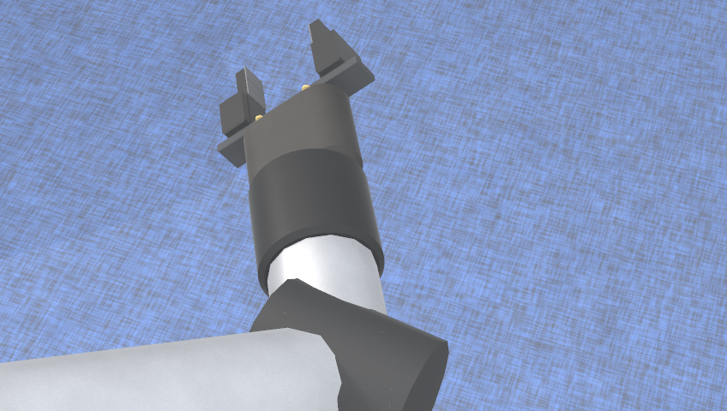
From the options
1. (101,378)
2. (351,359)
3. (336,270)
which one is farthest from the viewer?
(336,270)

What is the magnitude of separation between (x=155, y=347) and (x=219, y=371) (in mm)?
29

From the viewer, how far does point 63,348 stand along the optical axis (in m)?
2.03

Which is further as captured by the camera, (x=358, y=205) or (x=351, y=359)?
(x=358, y=205)

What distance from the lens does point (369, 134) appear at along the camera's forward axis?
7.518ft

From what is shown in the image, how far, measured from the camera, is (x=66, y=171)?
88.30 inches

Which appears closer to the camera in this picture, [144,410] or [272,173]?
[144,410]

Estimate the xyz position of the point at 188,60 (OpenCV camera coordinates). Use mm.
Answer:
(-316, -262, 2398)

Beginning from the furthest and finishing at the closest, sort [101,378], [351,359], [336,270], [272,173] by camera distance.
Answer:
[272,173] → [336,270] → [351,359] → [101,378]

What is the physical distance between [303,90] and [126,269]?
4.649ft

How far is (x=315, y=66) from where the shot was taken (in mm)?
768

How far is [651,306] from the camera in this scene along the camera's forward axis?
2.08 metres

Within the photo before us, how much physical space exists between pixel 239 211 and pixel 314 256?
5.064ft

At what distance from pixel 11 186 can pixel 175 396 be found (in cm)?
176.0

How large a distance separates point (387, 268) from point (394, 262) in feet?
0.05

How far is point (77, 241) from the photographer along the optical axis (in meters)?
2.16

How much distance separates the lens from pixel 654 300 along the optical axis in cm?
208.6

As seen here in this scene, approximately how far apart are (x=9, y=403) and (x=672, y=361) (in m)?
1.65

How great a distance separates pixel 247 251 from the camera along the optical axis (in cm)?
214.3

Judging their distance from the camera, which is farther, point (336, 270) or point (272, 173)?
point (272, 173)

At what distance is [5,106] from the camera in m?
2.33

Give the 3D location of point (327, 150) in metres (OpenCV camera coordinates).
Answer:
(-0.019, -0.029, 0.710)

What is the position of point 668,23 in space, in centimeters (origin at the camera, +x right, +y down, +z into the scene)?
(56.2, -33.6, 245.3)
